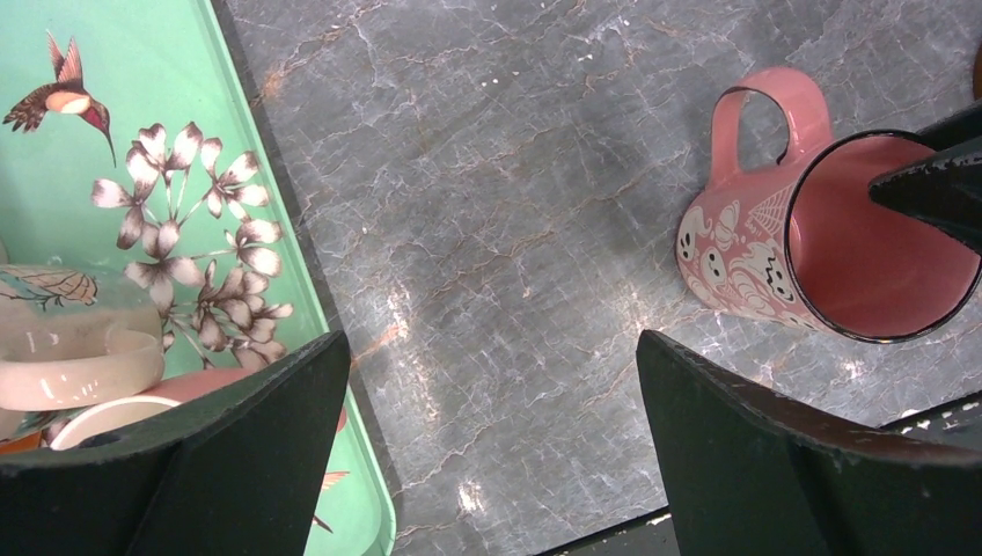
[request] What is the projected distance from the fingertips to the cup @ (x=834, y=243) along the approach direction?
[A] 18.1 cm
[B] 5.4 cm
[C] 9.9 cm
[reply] C
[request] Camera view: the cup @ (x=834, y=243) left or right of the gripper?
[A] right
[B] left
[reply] A
